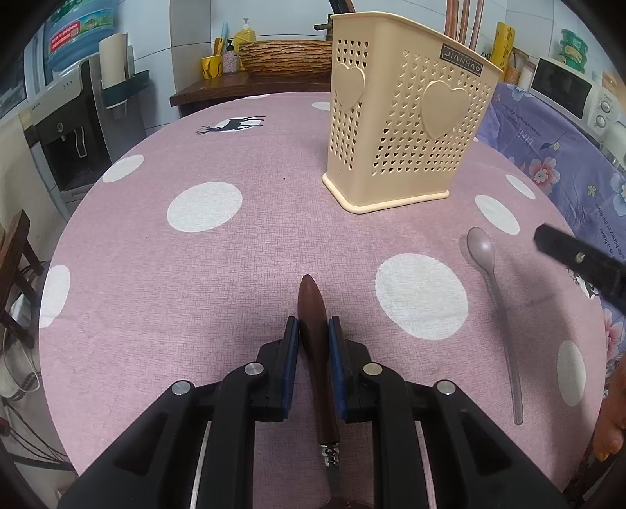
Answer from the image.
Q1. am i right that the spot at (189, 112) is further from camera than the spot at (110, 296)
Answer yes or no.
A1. yes

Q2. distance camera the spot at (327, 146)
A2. 26.9 centimetres

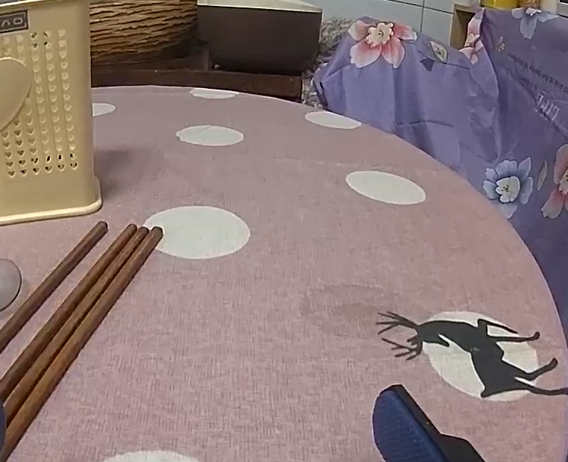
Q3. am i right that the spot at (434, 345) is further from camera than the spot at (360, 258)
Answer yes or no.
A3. no

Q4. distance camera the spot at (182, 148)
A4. 43.1 centimetres

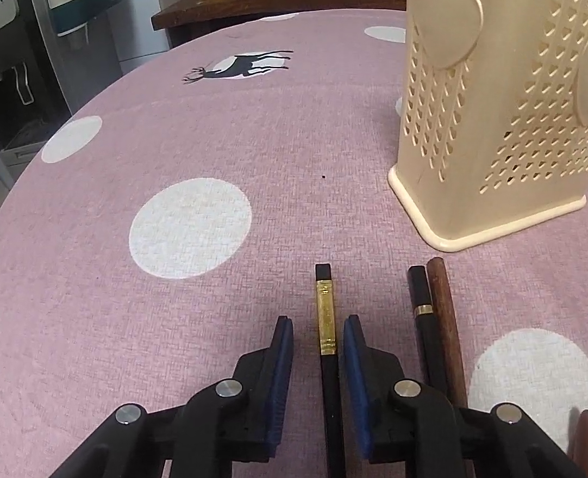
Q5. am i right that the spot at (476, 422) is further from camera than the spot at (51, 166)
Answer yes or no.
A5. no

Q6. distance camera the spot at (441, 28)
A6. 9.0 centimetres

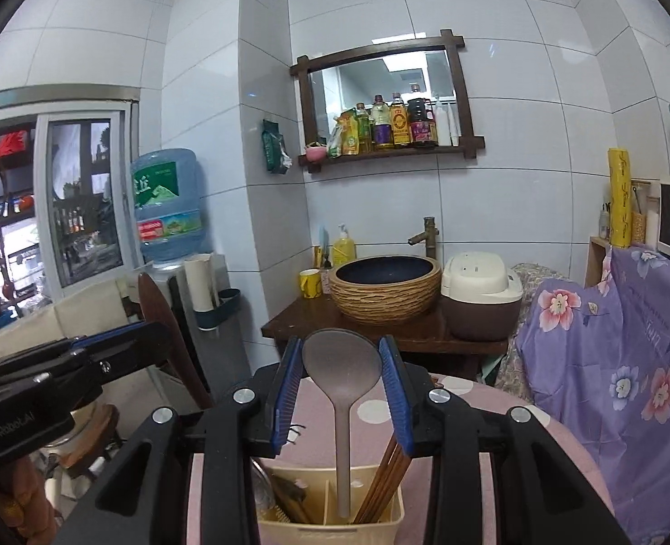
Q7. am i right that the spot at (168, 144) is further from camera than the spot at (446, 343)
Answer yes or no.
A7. yes

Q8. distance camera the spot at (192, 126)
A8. 88.4 centimetres

